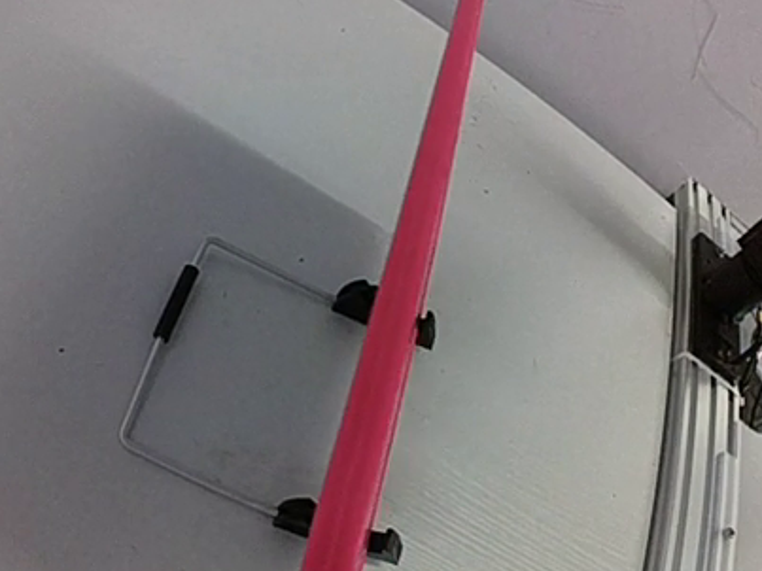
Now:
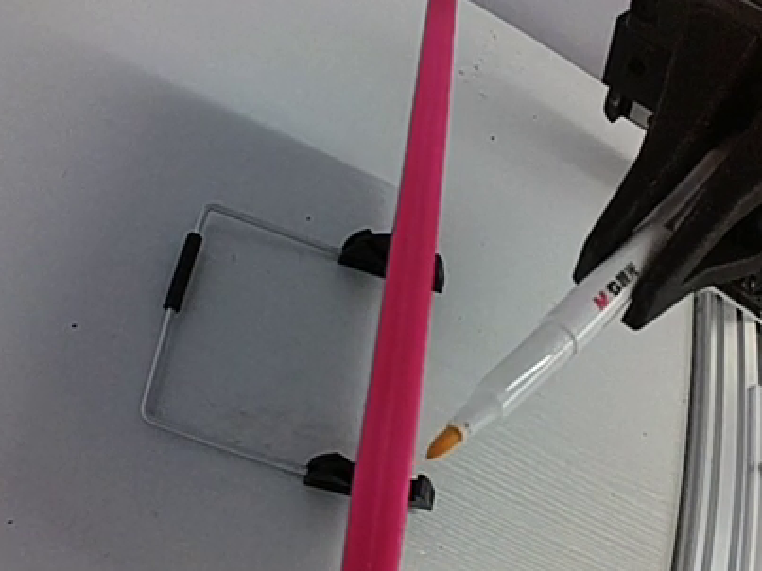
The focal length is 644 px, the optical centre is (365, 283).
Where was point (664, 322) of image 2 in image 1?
[641, 386]
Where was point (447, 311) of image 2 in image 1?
[433, 363]
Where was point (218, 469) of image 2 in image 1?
[196, 506]
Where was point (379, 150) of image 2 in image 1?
[378, 196]
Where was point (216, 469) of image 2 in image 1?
[194, 506]
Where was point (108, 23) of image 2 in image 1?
[116, 40]
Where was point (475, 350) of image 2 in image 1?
[455, 404]
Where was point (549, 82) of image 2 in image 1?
[544, 137]
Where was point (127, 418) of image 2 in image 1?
[109, 448]
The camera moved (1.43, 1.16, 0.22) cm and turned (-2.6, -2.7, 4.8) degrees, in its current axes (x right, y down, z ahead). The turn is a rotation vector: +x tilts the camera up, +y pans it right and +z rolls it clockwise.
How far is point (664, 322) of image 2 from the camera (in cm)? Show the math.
Match in image 1: (641, 386)
Lens distortion: too large to triangulate
Depth ≈ 53.2 cm
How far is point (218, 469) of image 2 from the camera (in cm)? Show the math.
Match in image 1: (196, 506)
Lens distortion: too large to triangulate
Depth ≈ 33.7 cm
